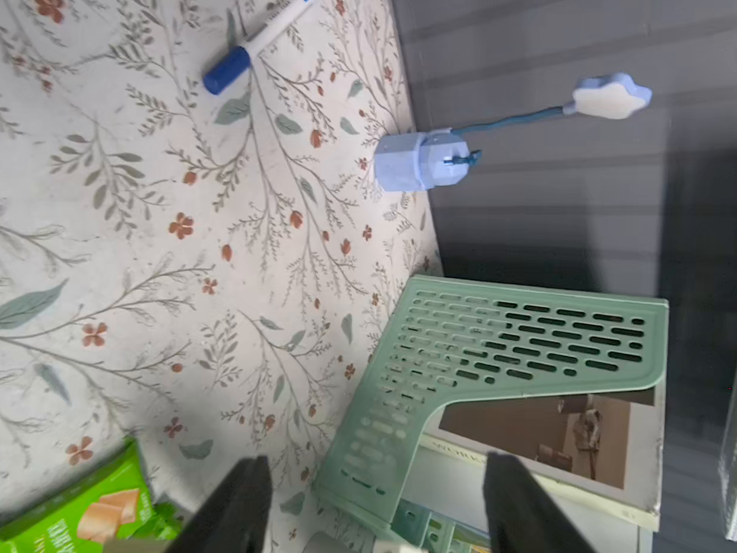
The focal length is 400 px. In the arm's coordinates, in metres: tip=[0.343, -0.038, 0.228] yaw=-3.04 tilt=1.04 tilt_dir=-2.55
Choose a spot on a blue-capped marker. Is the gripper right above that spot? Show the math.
Blue-capped marker: at (232, 66)
Where the gripper would land: (41, 341)
Offset right in the picture: about 0.108 m
Offset up in the picture: about 0.163 m
Picture right, in the arm's axes = (cos(yaw), sin(yaw)) = (cos(-3.04), sin(-3.04)) = (-0.995, -0.101)
Picture up, in the arm's axes = (-sin(yaw), cos(yaw)) = (0.101, -0.995)
Move = offset right * picture right + offset up * picture up = 0.108 * (-0.995, -0.101) + 0.163 * (0.101, -0.995) = (-0.091, -0.173) m
Target = tip + move = (0.343, -0.038) + (-0.091, -0.173) = (0.252, -0.211) m
Distance to move = sqrt((-0.091)^2 + (-0.173)^2) = 0.195 m
Lined up (within 0.02 m)? 0.195 >= 0.02, so no
